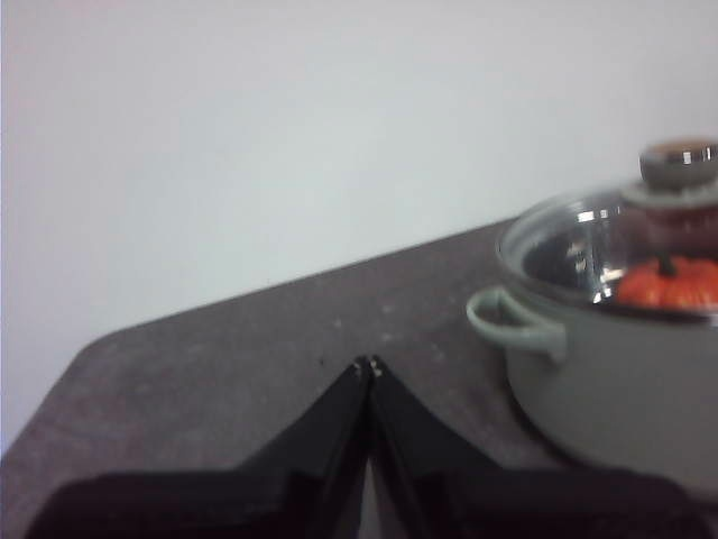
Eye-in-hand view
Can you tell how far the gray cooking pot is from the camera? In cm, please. 28.7
